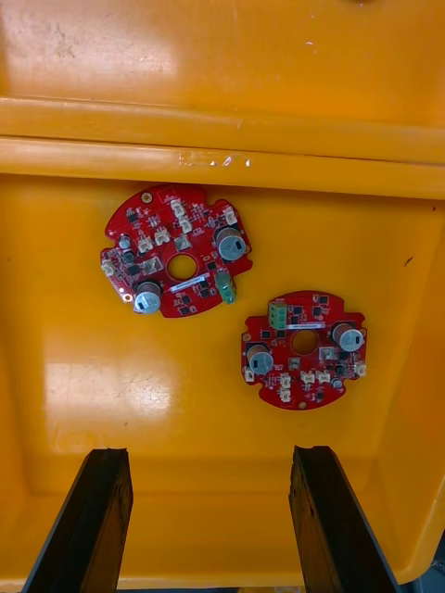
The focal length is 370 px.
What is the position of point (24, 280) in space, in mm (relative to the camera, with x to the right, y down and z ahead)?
(-126, -5, 242)

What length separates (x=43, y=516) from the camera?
29.8 cm

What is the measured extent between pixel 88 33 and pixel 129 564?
35.5cm

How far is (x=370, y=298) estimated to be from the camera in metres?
0.259

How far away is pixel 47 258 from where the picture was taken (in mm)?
237

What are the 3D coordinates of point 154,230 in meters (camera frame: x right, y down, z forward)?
(-0.036, -0.035, 0.221)

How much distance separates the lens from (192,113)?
0.153m

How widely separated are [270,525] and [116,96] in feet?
1.112

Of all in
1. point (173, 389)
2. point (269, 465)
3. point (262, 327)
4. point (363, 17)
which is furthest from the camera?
point (269, 465)

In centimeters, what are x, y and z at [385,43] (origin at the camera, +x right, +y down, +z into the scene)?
(9.6, -13.7, 20.1)

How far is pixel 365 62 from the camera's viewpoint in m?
0.205

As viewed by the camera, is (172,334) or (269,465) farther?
(269,465)

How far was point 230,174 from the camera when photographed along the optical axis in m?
0.162

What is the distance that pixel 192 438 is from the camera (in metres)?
0.297

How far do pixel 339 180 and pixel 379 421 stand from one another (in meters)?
0.224

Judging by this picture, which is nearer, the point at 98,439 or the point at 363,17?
the point at 363,17

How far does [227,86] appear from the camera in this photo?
20.6 centimetres

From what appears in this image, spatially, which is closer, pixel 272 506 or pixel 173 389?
pixel 173 389

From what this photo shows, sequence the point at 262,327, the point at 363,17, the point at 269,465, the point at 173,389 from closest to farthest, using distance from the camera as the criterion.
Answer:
the point at 363,17
the point at 262,327
the point at 173,389
the point at 269,465

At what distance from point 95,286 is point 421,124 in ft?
0.753

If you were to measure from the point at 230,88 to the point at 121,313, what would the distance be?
6.22 inches

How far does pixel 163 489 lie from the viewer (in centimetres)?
31.7

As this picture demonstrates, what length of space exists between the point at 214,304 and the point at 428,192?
0.141 metres
